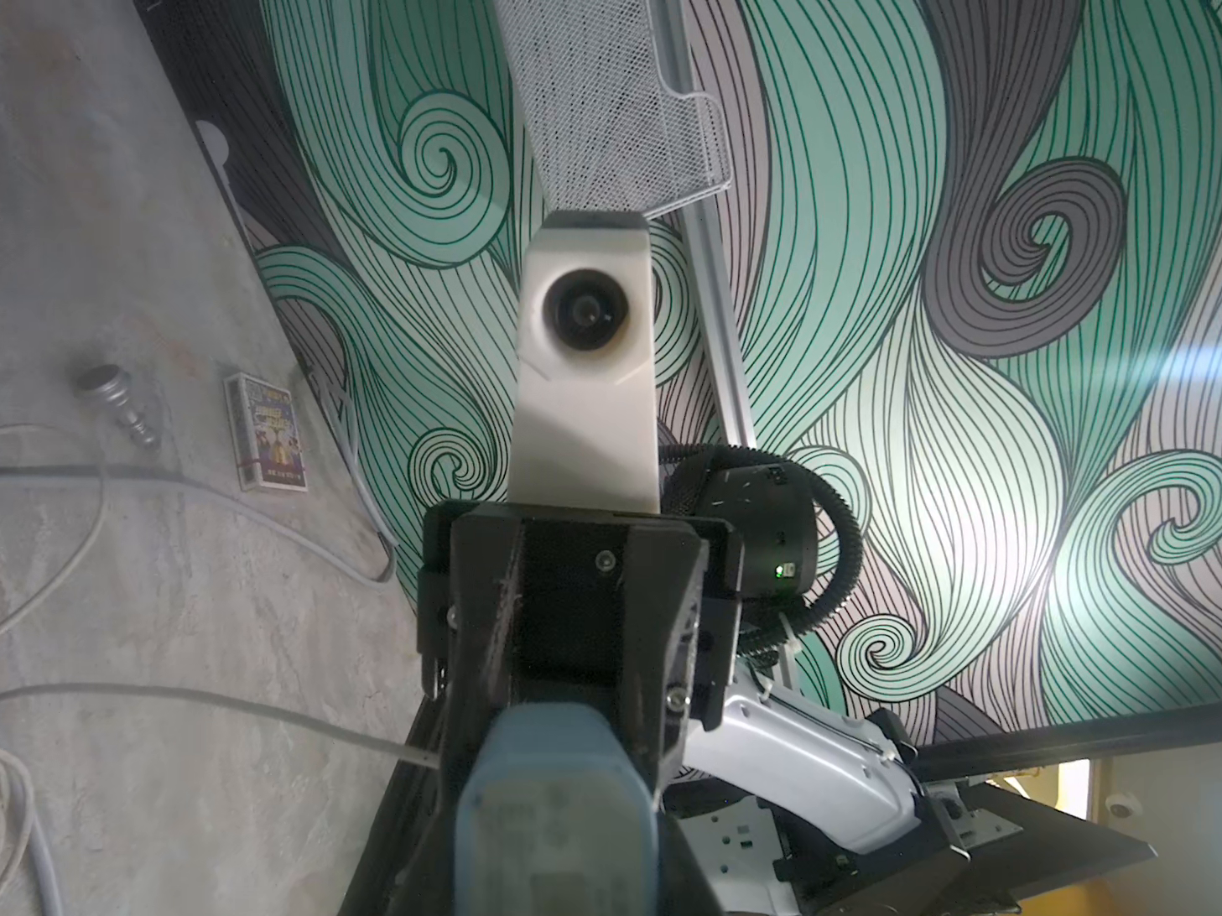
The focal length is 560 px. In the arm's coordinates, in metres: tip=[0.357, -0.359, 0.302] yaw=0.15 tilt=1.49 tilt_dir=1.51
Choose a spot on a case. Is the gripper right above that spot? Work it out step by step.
Case: at (559, 853)
Going straight down, the gripper lands: left of the image
Error right in the image ~ -0.013 m (measured in the arm's xy plane; from this camera angle, the point appears right of the landing spot)
Error up in the image ~ -0.008 m
Image right, in the arm's axes = (cos(yaw), sin(yaw)) = (cos(0.15), sin(0.15)) = (0.989, 0.149)
Image up, in the arm's axes = (-sin(yaw), cos(yaw)) = (-0.149, 0.989)
Move = error right * image right + error up * image up = -0.013 * (0.989, 0.149) + (-0.008) * (-0.149, 0.989) = (-0.012, -0.010) m
Target = tip + move = (0.357, -0.359) + (-0.012, -0.010) = (0.345, -0.369) m
Distance to move = sqrt((-0.012)**2 + (-0.010)**2) = 0.016 m
Lined up (within 0.02 m)? 0.016 < 0.02, so yes
